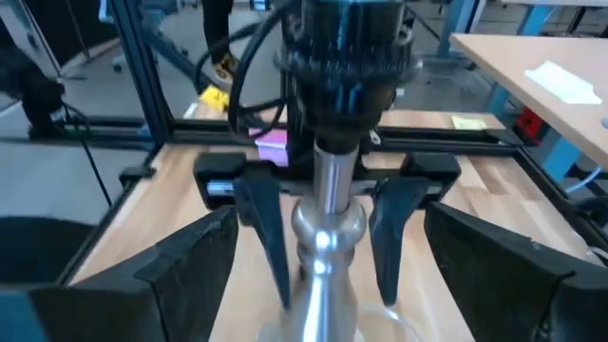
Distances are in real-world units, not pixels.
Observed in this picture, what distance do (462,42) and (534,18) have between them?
1.095m

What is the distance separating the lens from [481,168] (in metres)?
0.582

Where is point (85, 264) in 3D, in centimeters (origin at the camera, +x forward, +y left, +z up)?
(41.1, 29.3, -12.7)

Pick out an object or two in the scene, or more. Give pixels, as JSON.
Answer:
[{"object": "dark socket", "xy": [347, 57]}]

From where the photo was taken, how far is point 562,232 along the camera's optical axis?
46.1cm

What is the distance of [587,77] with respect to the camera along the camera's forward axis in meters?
0.778

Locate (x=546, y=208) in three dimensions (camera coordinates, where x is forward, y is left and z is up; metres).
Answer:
(0.500, -0.401, -0.063)

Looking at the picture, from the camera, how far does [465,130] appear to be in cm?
65.5

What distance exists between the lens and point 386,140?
63.6cm

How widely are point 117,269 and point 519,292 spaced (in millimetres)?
86

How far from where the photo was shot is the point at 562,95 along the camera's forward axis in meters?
0.686

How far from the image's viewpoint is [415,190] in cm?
18.0

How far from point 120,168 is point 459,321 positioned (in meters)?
0.593

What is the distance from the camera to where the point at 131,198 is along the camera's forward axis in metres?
0.508

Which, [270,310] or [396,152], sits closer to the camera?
[270,310]

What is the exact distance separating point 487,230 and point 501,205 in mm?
510

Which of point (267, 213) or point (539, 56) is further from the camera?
point (539, 56)
